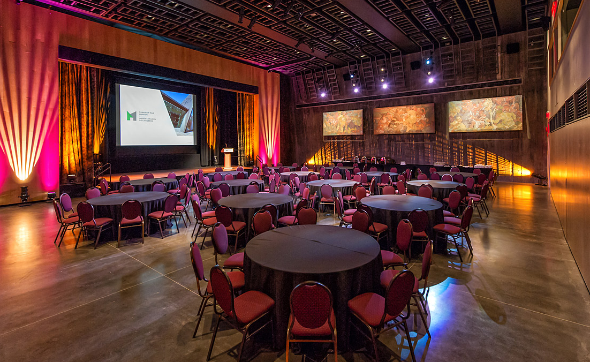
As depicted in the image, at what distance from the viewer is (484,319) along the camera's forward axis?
10.3 feet

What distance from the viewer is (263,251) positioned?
3.05 m

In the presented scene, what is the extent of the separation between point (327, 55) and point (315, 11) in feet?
17.2

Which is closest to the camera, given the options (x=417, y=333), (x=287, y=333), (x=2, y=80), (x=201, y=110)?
(x=287, y=333)

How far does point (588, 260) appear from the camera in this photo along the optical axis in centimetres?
375

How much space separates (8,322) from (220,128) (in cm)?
1437

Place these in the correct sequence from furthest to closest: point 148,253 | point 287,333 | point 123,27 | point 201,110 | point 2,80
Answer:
point 201,110, point 123,27, point 2,80, point 148,253, point 287,333

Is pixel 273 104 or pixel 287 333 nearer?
pixel 287 333

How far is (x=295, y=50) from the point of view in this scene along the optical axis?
14.1m

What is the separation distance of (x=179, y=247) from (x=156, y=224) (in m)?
1.59

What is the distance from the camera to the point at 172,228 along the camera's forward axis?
7.00m

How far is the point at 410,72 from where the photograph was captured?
14961mm

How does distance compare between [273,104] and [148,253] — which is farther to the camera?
[273,104]

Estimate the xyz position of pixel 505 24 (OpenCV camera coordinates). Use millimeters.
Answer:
(8024, -5962, 11461)

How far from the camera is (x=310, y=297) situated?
2187mm

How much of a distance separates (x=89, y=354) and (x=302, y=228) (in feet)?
7.94

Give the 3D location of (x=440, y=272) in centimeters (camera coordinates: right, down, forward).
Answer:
(208, 131, 436)

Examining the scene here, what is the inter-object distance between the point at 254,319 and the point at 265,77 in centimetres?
1659

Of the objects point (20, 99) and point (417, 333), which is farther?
point (20, 99)

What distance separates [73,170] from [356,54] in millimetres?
13027

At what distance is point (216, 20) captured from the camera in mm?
10621

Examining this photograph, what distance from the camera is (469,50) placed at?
13043 millimetres

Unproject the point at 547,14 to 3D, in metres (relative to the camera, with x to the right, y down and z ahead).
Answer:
(8.61, -5.67, 10.24)
